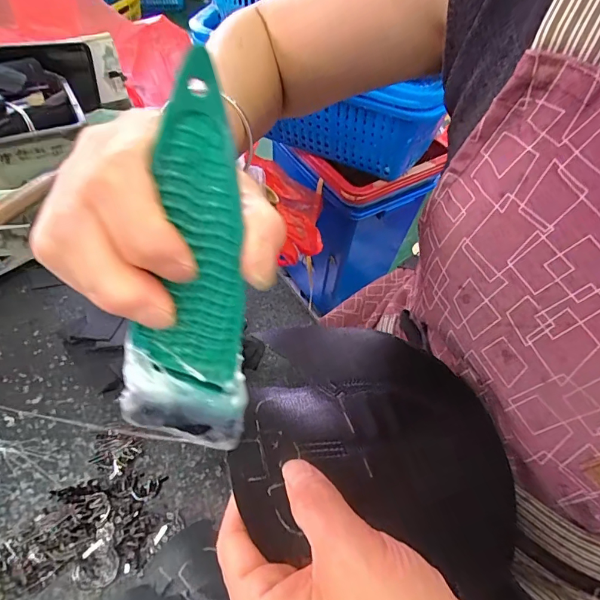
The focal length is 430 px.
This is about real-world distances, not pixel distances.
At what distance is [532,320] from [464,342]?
1.64 inches

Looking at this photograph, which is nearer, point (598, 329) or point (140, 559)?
point (598, 329)

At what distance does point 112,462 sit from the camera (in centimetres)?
26.7

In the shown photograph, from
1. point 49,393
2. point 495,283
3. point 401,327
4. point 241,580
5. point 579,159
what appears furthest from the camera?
point 401,327

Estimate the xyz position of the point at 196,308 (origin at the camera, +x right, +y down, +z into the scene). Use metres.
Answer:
(-0.037, 0.003, 0.154)

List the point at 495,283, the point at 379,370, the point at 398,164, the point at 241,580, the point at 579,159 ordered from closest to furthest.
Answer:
1. the point at 241,580
2. the point at 579,159
3. the point at 495,283
4. the point at 379,370
5. the point at 398,164

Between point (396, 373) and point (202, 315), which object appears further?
point (396, 373)

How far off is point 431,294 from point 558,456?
0.353 feet

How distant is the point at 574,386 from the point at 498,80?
0.153 metres

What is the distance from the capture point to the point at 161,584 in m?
0.231

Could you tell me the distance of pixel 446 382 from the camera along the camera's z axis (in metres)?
0.271

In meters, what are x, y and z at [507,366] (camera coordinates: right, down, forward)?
(0.107, 0.034, 0.223)

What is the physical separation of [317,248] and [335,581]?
80.5 centimetres

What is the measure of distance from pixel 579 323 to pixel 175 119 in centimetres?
18.9

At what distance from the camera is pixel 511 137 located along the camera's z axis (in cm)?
20.9

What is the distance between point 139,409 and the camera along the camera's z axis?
0.529 feet

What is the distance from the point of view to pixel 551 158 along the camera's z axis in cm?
19.5

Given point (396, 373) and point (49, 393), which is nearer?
point (396, 373)

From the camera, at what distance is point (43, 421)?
0.282 meters

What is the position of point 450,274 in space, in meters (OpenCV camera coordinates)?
(0.086, -0.015, 0.246)

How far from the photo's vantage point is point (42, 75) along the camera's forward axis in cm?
47.8

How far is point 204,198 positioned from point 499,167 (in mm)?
156

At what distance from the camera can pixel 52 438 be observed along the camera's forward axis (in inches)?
10.84
